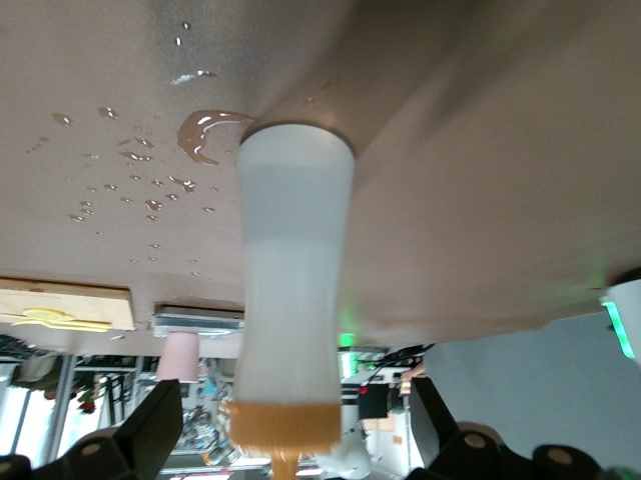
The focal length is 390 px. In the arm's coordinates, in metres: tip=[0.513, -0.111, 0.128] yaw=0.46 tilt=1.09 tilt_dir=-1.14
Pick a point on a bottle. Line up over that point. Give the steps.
Bottle: pixel (290, 299)
Going straight down, the gripper lands at: (308, 127)
Error right in the picture ≈ -0.006 m
Error up in the picture ≈ -0.014 m
Picture right, in the arm's axes = (cos(yaw), sin(yaw)) = (cos(0.46), sin(0.46)) = (0.896, 0.444)
Picture up, in the arm's axes = (-sin(yaw), cos(yaw)) = (-0.444, 0.896)
Move = error right × picture right + error up × picture up = -0.006 × (0.896, 0.444) + (-0.014) × (-0.444, 0.896) = (0.001, -0.015) m
New position = tip + move = (0.513, -0.111) + (0.001, -0.015) = (0.514, -0.126) m
Length of the move = √(0.001² + (-0.015)²) = 0.015 m
Lined up before moving (within 0.02 m)? 0.015 < 0.02, so yes
